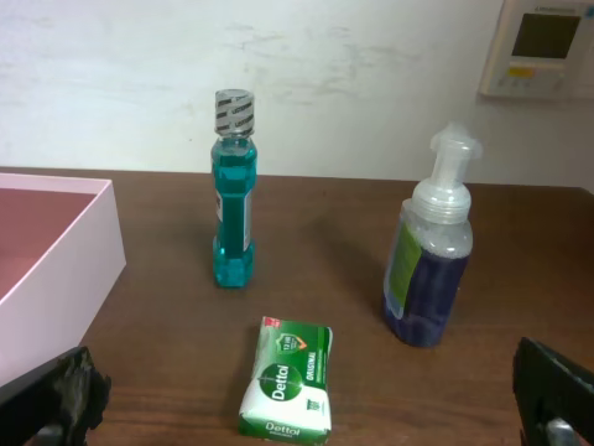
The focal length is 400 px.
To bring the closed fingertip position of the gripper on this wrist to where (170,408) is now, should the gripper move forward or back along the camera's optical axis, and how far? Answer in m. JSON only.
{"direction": "forward", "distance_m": 0.175}

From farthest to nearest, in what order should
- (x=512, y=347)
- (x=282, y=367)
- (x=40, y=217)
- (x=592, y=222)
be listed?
(x=592, y=222) > (x=40, y=217) > (x=512, y=347) > (x=282, y=367)

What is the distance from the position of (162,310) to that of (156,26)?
0.37 metres

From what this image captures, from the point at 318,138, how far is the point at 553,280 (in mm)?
354

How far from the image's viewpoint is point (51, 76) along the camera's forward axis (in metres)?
0.53

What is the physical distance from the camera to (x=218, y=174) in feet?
1.07

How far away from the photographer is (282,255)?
44.1 cm

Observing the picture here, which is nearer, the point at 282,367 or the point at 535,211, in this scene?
the point at 282,367

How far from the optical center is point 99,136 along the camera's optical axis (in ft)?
1.91

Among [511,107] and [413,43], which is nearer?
[413,43]

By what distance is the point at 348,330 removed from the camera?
0.35 meters

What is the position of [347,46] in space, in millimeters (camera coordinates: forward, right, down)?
(542, 68, -239)

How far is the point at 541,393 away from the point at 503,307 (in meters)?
0.35

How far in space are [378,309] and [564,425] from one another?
0.31 metres

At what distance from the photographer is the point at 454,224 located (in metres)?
0.30

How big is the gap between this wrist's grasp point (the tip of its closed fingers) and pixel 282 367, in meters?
0.18

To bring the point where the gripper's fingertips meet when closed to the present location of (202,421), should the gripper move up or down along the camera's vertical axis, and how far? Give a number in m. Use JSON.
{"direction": "down", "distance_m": 0.096}

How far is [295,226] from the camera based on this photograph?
49.8 cm

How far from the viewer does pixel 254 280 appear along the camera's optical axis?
0.40m

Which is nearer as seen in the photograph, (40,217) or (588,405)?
(588,405)

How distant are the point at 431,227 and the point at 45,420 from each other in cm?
27.2

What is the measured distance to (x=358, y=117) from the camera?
59.5cm

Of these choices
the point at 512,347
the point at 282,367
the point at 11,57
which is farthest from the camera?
the point at 11,57

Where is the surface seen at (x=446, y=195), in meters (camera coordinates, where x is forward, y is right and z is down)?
(0.298, 0.110, -0.021)

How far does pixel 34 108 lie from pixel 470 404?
634 millimetres

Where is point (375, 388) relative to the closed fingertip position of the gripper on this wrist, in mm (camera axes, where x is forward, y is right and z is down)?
(203, 60, 88)

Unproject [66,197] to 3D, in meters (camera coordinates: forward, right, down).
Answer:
(0.359, -0.210, -0.023)
